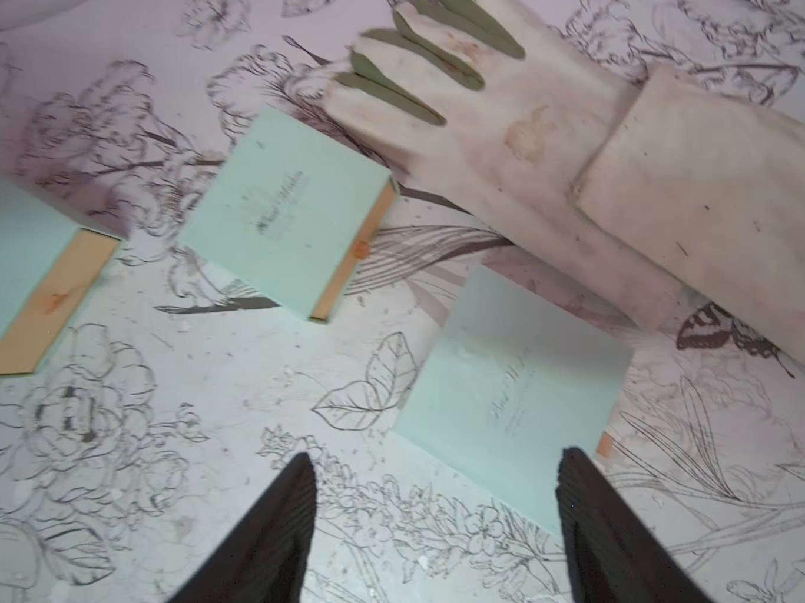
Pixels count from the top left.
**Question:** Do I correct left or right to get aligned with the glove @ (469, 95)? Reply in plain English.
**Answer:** For the glove @ (469, 95), it's right.

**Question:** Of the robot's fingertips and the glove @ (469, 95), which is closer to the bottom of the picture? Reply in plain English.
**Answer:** The robot's fingertips are nearer the bottom of the picture than the glove @ (469, 95).

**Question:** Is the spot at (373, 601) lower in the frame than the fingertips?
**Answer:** Yes.

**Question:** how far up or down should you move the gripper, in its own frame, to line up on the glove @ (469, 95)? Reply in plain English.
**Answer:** Should be 0.055 m up.

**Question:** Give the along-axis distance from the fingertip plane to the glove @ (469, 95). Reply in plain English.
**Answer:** 0.215 m forward.

